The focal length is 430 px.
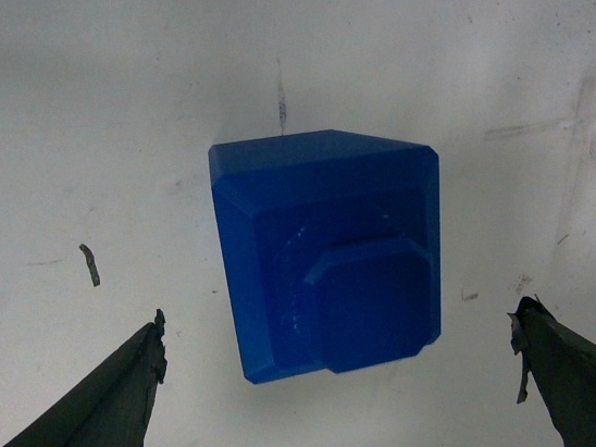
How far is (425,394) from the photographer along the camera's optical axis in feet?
0.62

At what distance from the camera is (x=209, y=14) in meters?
0.13

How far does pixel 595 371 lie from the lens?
7.9 cm

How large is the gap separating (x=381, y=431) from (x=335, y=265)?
14.4 centimetres

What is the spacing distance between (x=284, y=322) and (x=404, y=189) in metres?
0.03

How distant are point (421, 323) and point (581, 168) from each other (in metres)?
0.14

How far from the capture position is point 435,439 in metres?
0.20

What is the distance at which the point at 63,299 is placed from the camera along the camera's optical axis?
0.14 m

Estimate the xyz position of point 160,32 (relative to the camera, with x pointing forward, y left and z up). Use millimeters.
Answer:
(132, 42, 59)

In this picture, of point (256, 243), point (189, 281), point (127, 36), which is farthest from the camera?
point (189, 281)

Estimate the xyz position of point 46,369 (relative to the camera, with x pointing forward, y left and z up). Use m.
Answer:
(0.148, 0.088, -0.051)

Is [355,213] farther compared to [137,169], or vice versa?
[137,169]

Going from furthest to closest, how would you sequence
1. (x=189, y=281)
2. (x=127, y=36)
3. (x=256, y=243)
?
(x=189, y=281), (x=127, y=36), (x=256, y=243)

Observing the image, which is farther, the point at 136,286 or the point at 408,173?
the point at 136,286

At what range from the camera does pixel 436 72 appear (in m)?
0.16

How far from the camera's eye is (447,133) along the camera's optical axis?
162 millimetres

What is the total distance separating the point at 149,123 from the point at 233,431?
0.403 ft

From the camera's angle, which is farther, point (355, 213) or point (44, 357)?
point (44, 357)

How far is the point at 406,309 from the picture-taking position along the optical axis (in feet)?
0.27

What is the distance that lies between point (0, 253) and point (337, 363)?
117 mm

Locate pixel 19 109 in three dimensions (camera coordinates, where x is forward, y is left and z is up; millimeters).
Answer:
(128, 84, 34)

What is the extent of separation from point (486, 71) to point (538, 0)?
0.03m

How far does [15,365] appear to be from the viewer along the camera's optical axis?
0.14 meters
